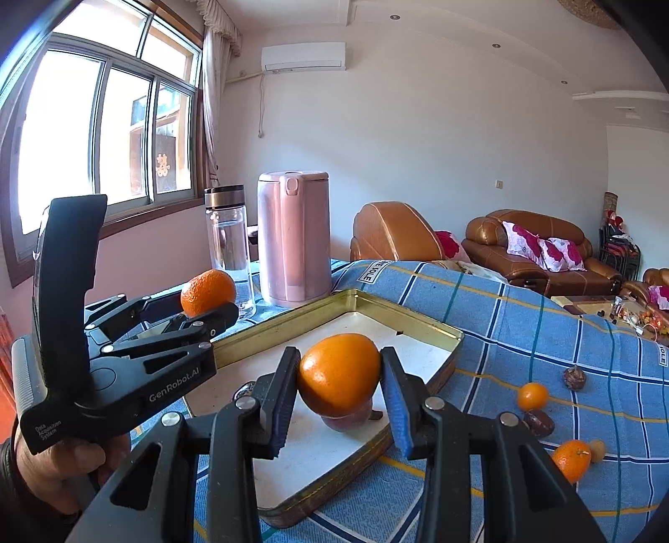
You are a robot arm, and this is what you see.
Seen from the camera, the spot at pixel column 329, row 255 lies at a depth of 0.467 meters.
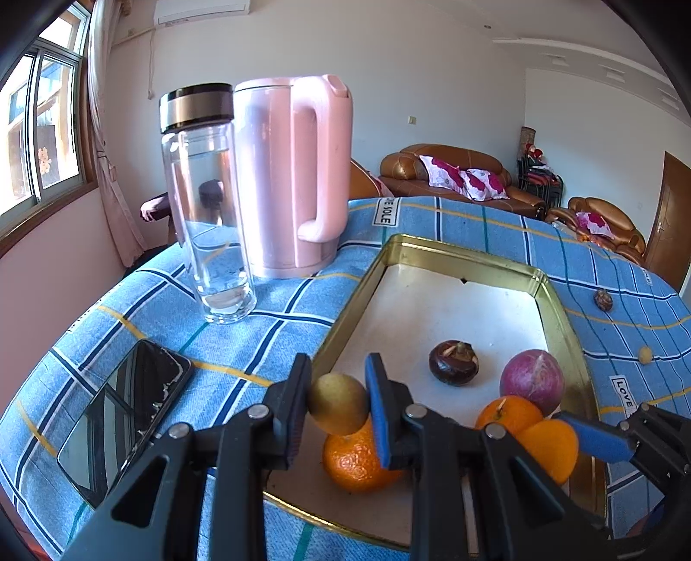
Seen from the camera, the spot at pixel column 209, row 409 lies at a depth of 0.161 meters.
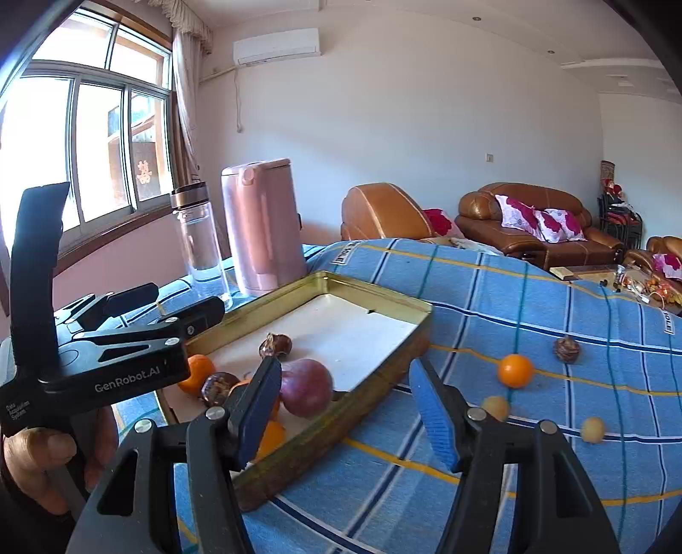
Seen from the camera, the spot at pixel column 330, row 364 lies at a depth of 0.279 meters.
